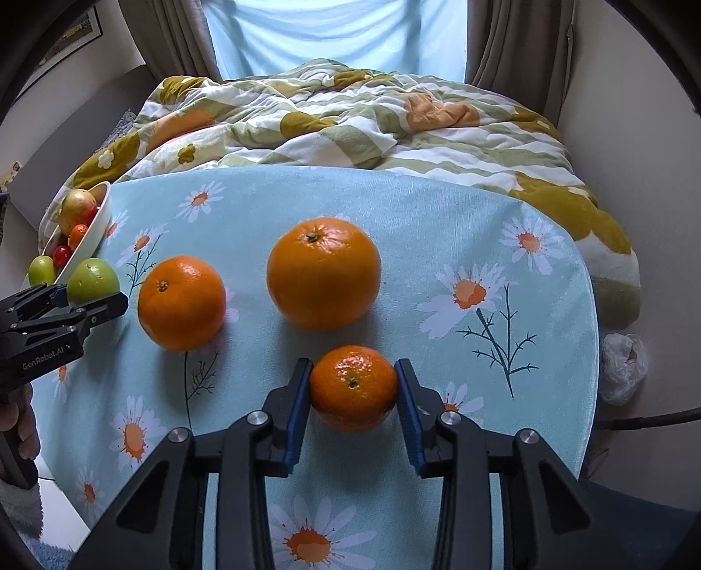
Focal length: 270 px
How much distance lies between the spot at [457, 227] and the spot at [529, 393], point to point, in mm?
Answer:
121 mm.
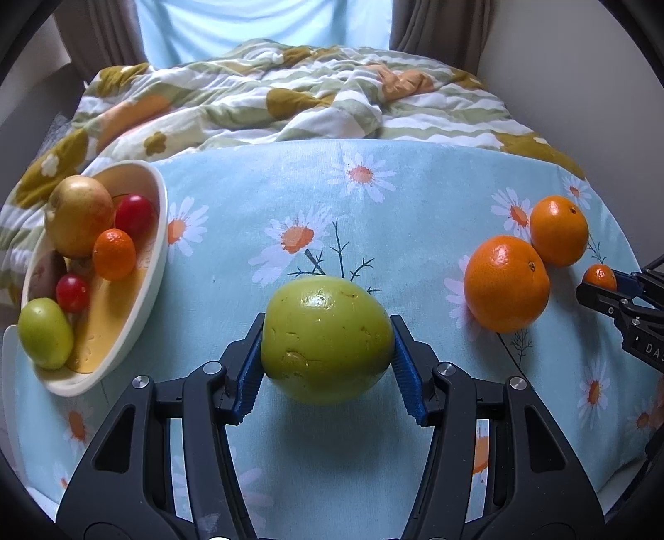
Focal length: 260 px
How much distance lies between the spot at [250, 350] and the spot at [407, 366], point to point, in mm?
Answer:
57 mm.
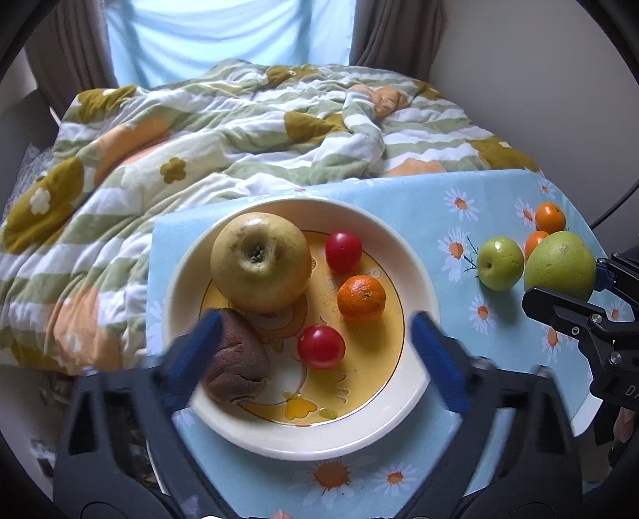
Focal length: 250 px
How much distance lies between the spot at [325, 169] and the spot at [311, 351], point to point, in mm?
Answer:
390 mm.
